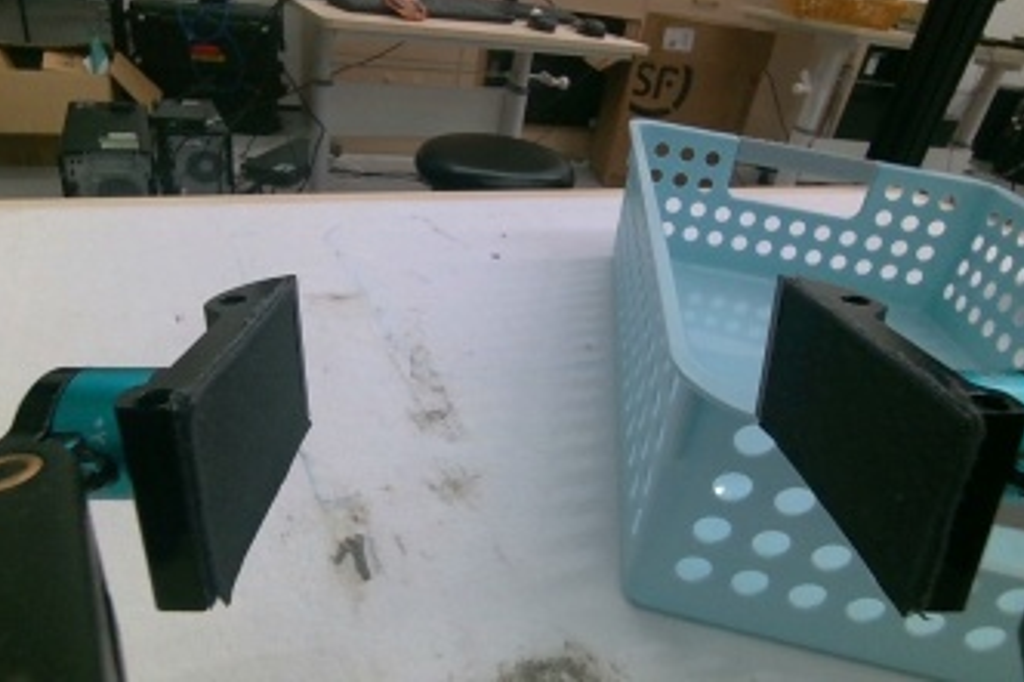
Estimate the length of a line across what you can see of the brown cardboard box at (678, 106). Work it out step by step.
Actual span ≈ 56.0 cm
Edges: (609, 89), (744, 122)
Apparent span = sqrt((744 - 609)^2 + (122 - 89)^2) = 139 px
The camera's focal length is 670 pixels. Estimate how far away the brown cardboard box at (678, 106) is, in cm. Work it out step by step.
Distance = focal length * actual span / apparent span = 670 * 56.0 / 139 = 269.9 cm
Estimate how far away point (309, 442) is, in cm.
23.8
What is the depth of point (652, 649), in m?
0.184
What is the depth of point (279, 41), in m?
2.542
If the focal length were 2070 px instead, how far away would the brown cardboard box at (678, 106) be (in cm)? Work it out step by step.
Distance = focal length * actual span / apparent span = 2070 * 56.0 / 139 = 834.0 cm
